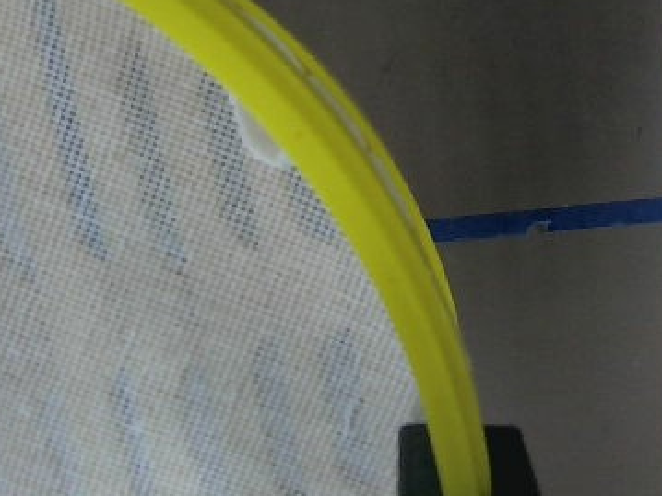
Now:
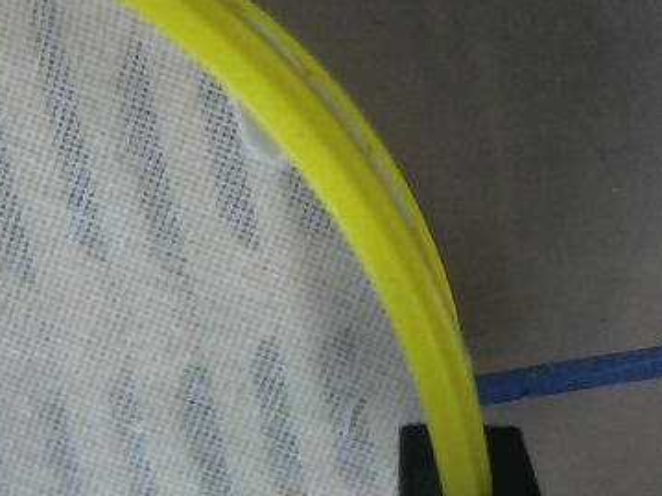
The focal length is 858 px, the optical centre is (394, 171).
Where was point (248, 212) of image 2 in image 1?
moved
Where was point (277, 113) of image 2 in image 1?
moved
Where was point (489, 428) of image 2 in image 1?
on the gripper
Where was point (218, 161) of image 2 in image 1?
moved
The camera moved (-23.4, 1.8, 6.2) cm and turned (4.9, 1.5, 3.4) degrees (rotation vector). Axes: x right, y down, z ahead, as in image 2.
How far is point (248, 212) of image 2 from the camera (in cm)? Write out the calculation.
Same point in image 1: it moved, so can't triangulate
Depth by eye: about 15.7 cm
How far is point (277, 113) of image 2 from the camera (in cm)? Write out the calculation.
Same point in image 1: it moved, so can't triangulate
Depth by eye: about 11.0 cm
